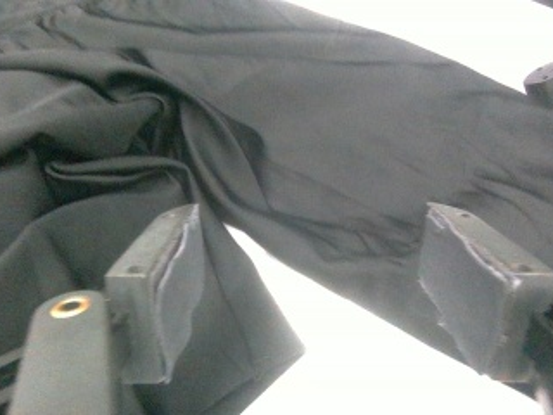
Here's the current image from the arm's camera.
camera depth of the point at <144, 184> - 15.2cm
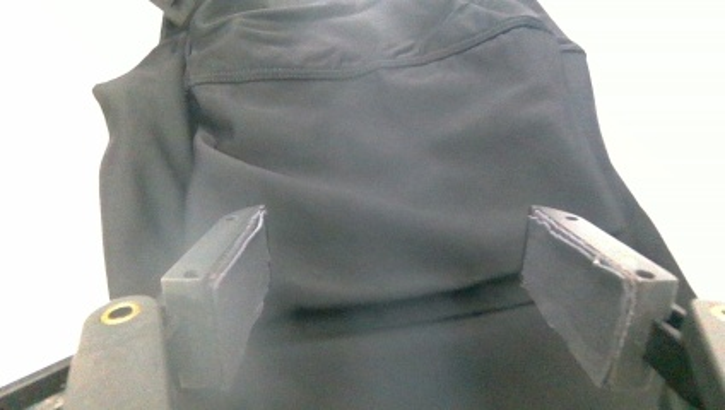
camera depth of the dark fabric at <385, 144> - 16.0cm
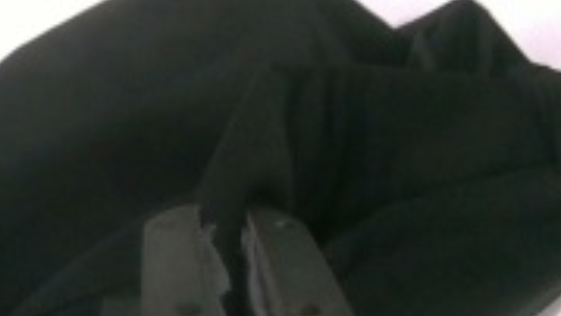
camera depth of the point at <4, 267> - 17.0cm
